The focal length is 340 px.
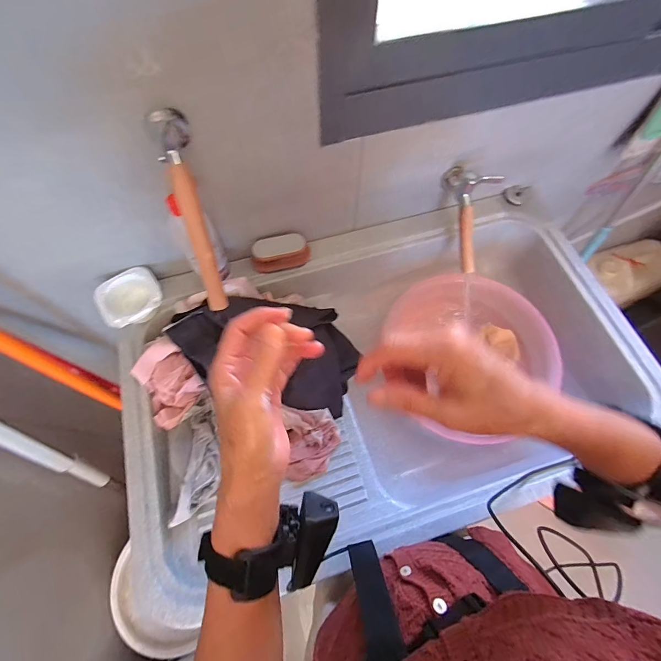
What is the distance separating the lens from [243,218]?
23.89 inches

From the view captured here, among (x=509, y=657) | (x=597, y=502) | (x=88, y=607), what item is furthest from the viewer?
(x=88, y=607)

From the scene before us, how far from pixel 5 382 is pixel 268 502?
0.80 meters

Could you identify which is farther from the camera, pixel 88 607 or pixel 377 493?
pixel 88 607

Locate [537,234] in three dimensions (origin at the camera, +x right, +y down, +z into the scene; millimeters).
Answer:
(443, -205, 731)

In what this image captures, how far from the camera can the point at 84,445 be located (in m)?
0.86

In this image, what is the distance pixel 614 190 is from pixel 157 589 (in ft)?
3.98

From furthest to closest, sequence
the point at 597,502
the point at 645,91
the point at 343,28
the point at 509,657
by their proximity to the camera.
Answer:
1. the point at 645,91
2. the point at 343,28
3. the point at 597,502
4. the point at 509,657

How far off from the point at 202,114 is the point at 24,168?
0.24 metres

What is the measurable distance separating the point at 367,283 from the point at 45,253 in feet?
1.97

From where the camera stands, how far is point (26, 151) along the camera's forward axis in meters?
0.44

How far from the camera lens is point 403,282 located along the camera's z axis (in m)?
0.80

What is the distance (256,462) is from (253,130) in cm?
47.1

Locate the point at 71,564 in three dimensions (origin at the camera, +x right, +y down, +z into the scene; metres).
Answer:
(-0.563, 0.510, 0.744)

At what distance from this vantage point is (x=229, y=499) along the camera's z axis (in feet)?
0.75

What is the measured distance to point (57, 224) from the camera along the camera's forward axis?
0.52m

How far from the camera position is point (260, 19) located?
0.39 meters

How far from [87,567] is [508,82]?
1.47 metres

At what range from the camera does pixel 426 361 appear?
0.737 feet

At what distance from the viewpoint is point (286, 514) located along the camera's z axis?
0.28 metres

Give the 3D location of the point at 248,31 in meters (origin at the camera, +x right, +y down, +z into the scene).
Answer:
(-0.096, -0.350, 0.401)

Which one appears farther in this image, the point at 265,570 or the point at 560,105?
the point at 560,105

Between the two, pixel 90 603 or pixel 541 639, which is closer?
pixel 541 639
